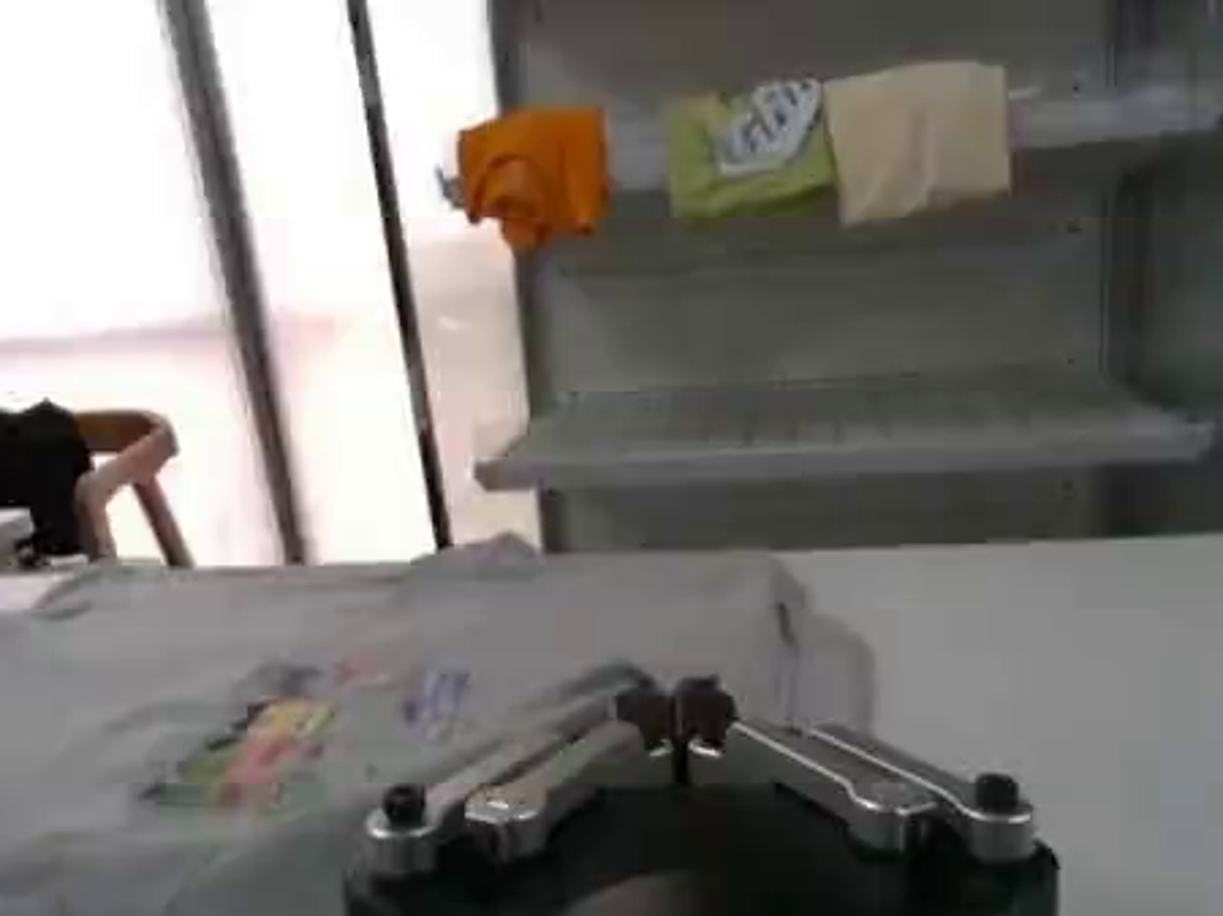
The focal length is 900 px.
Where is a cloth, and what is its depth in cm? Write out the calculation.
Pixel: (914, 115)
Opposite edges: (832, 150), (1007, 127)
Apparent size = √((1007 - 832)² + (150 - 127)²) = 177 px
Physical size ≈ 19.3 cm
Depth = focal length × physical size / apparent size = 900 × 19.3 / 177 = 98.1 cm
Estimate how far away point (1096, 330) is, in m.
1.381
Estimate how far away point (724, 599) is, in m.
0.557
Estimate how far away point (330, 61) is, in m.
1.699
